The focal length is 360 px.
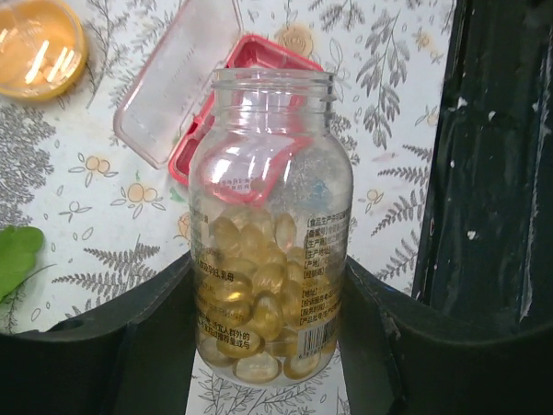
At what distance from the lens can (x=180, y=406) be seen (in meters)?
0.108

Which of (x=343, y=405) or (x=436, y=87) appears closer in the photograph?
(x=343, y=405)

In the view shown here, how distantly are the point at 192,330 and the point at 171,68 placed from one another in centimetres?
14.5

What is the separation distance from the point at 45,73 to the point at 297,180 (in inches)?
9.16

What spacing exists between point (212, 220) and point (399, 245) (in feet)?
0.587

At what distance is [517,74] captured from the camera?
0.276 metres

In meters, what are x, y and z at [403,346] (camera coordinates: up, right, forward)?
(-0.026, 0.023, 0.066)

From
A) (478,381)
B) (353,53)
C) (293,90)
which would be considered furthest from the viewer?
(353,53)

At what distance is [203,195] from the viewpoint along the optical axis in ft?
0.334

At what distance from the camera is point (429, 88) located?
267mm

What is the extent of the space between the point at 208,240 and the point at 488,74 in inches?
10.76

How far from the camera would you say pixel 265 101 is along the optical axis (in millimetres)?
94

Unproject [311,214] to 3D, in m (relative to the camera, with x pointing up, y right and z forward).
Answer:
(-0.002, 0.009, 0.098)

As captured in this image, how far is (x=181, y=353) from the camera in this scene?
0.357 feet

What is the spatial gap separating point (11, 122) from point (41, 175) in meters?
0.044

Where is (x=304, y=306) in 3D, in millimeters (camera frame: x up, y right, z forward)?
(-28, 8, 102)

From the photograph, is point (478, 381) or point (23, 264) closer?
point (478, 381)

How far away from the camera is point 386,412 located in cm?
7.5

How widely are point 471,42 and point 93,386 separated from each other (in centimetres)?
32.5

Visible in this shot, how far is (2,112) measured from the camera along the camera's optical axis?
0.804 feet

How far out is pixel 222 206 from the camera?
0.323 ft

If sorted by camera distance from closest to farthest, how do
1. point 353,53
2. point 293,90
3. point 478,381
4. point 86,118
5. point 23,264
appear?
point 478,381 < point 293,90 < point 23,264 < point 86,118 < point 353,53

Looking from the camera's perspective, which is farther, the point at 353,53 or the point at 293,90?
the point at 353,53
